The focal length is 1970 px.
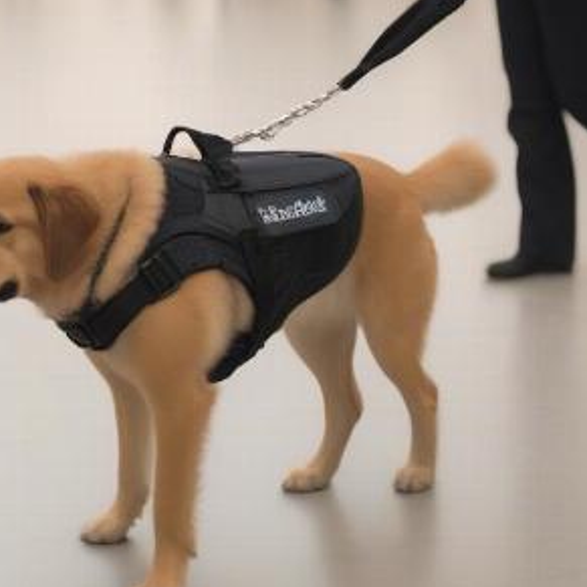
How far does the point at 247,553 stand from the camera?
3796 millimetres

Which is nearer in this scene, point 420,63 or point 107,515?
point 107,515

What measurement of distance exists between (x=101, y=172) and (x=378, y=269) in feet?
2.25

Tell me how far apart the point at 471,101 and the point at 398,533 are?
18.9 ft

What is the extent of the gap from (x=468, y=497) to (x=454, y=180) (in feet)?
2.16

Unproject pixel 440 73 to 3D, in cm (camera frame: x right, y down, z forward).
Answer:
(78, -116, 1043)

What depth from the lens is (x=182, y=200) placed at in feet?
11.2

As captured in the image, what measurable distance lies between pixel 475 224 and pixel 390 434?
2.33 m

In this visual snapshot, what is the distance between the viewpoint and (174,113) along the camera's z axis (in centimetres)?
890

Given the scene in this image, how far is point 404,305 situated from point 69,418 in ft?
3.53

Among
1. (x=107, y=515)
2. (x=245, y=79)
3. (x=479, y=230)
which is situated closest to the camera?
(x=107, y=515)

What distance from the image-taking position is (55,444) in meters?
4.41

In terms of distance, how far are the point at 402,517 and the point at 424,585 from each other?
346mm

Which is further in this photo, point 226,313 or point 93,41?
point 93,41

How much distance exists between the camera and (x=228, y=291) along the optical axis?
3.45 meters

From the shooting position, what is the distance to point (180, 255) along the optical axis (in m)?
3.36

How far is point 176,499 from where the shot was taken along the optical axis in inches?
135

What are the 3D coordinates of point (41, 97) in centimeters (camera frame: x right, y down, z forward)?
(-121, -94, 938)

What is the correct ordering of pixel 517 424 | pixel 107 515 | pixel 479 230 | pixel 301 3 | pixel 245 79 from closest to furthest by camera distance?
pixel 107 515 < pixel 517 424 < pixel 479 230 < pixel 245 79 < pixel 301 3

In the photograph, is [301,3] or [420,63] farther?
[301,3]

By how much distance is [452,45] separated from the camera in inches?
462

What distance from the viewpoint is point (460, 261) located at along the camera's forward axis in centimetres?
623

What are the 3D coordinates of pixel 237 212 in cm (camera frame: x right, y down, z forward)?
(-10, -14, 350)
